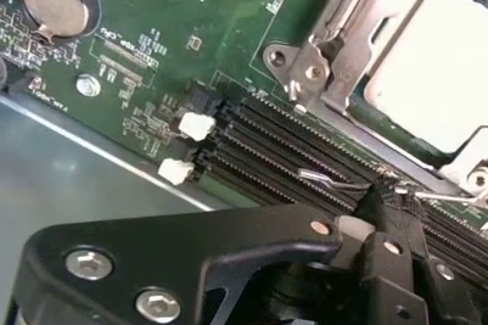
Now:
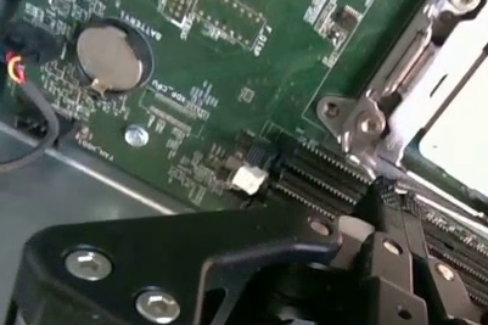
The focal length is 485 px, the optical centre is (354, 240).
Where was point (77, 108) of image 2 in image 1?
[28, 57]
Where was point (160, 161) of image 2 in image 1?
[113, 112]
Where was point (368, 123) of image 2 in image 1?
[312, 70]
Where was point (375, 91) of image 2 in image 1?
[317, 37]
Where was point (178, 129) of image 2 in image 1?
[129, 79]
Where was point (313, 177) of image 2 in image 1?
[263, 128]
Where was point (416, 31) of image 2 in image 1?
out of view
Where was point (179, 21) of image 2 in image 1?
out of view
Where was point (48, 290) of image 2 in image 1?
on the gripper
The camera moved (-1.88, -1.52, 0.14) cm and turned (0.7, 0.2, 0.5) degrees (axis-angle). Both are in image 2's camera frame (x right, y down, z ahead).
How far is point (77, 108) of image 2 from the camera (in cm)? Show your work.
Same point in image 1: (28, 57)
Lens distortion: too large to triangulate
Depth ≈ 16.4 cm
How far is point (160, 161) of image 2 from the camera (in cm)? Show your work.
Same point in image 1: (113, 112)
Lens distortion: small
With the camera's turn undone = (113, 112) rotated by (-0.7, -0.2, -0.5) degrees = (111, 120)
Parallax in x = 111 - 160 = -49 px
Pixels from centre = 111 - 354 = -243 px
Depth = (focal length · move right - pixels from centre · move ahead) / parallax = (485 · (-1.88) - (-243) · 0.14) / (-49) = (-911.8 - (-34.02)) / (-49) = -877.78 / (-49) = 17.9 cm
